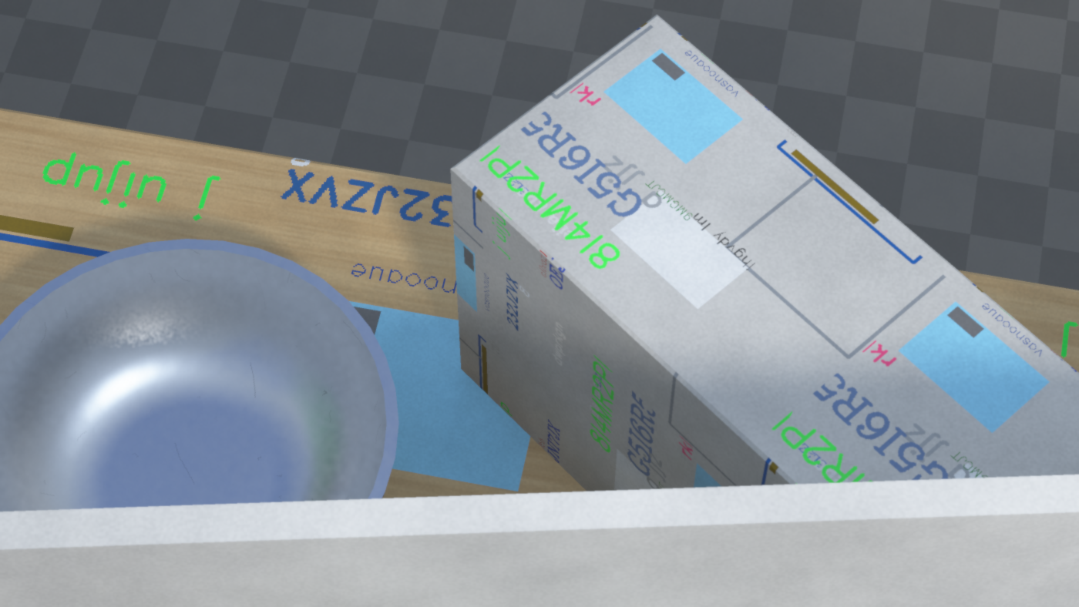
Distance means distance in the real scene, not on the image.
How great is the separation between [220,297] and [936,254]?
0.19 m

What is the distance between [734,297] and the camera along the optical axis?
0.53 m

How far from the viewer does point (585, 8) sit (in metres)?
1.72

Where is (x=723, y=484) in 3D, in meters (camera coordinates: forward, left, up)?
(0.538, -0.041, -0.041)

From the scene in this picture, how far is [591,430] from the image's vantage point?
0.58 meters

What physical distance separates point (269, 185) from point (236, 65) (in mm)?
1054

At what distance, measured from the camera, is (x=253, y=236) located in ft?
2.14

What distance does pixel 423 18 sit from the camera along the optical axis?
1718mm

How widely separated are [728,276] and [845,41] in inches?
47.30

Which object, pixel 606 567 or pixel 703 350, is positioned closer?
pixel 606 567

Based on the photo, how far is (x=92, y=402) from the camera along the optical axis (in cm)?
61.9

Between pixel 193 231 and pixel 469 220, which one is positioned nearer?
pixel 469 220

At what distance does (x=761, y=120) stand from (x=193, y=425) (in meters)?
0.17

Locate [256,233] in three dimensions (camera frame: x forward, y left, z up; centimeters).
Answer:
(65.3, 7.7, 1.9)

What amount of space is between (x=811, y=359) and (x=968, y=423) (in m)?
0.04

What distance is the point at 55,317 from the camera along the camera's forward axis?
0.61 m

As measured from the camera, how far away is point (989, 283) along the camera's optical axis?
64.5cm

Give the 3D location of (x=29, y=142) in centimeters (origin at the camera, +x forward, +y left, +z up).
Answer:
(66.8, 14.2, 4.5)

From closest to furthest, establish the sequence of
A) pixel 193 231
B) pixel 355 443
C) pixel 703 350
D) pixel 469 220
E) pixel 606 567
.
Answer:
pixel 606 567, pixel 703 350, pixel 469 220, pixel 355 443, pixel 193 231

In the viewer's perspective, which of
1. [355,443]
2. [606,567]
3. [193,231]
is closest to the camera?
[606,567]

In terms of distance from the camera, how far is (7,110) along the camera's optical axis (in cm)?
67.5

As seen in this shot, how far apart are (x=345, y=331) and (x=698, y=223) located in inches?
4.38
